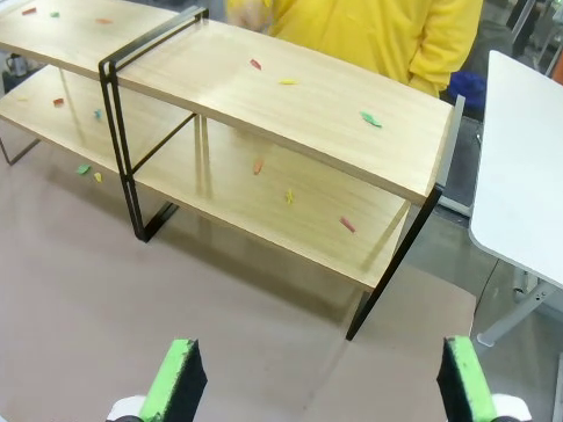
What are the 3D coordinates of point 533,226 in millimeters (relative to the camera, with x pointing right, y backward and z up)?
(574, -844, -29)

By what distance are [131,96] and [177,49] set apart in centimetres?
28.0

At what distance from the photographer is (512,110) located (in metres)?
1.237

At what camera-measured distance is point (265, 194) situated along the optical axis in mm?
637

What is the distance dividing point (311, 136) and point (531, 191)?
776 millimetres

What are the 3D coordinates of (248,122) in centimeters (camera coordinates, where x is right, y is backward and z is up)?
(-3.5, -43.6, 9.3)

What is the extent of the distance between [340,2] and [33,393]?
81.2 centimetres

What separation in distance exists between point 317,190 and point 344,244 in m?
0.113

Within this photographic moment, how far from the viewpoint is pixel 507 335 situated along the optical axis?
58.45 inches

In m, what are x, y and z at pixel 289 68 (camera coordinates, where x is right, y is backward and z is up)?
(0.009, -0.521, 0.183)

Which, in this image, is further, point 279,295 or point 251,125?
point 279,295

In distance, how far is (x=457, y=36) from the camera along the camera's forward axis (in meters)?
0.651

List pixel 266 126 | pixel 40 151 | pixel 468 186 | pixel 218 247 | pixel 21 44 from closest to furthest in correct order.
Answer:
pixel 266 126, pixel 21 44, pixel 218 247, pixel 40 151, pixel 468 186

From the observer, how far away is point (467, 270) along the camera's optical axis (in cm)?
166.3

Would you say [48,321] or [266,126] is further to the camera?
[48,321]

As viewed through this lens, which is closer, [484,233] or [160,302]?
[160,302]

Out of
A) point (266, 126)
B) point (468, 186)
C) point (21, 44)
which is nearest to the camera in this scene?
point (266, 126)

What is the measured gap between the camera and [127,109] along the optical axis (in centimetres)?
74.5

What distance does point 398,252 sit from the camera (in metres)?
0.447

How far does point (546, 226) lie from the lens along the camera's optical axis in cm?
85.1

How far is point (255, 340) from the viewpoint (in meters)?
0.614

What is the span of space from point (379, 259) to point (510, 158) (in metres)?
0.701

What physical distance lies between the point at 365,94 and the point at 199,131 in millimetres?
333
